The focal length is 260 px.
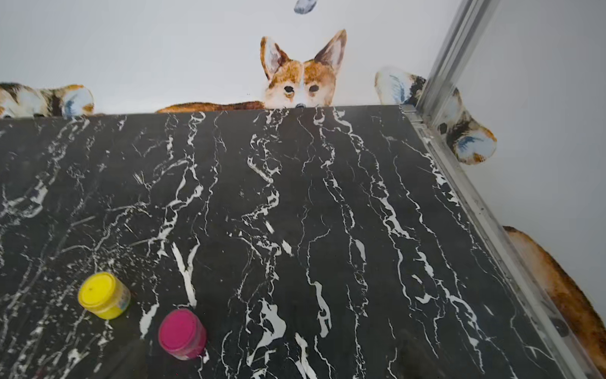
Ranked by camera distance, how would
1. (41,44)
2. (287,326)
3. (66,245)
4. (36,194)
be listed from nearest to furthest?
1. (287,326)
2. (66,245)
3. (36,194)
4. (41,44)

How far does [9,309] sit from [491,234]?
21.85 inches

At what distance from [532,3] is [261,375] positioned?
505mm

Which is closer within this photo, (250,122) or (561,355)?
(561,355)

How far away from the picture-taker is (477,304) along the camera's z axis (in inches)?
10.91

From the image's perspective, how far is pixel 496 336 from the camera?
0.260 meters

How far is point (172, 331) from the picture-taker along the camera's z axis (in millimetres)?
197

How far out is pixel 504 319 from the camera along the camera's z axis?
0.887 feet

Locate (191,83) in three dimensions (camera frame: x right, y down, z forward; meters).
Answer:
(-0.207, -0.180, 0.457)

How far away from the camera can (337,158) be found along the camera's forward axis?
0.400 m

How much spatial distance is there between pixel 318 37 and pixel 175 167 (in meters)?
0.305

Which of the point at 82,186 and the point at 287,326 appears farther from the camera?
the point at 82,186

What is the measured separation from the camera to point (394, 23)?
44.4cm

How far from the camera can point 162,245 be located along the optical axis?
28.3 cm

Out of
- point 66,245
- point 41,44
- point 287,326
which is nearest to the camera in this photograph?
point 287,326

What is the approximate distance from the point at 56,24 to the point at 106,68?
0.254 ft

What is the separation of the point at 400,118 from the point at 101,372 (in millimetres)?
498

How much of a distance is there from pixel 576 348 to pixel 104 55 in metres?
0.717

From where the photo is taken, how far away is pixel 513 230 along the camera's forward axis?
37.9 cm

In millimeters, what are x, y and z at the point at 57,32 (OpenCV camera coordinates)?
(-390, -232, 375)

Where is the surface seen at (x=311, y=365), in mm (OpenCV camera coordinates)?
(7, 149, 225)

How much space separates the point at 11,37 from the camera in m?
0.370
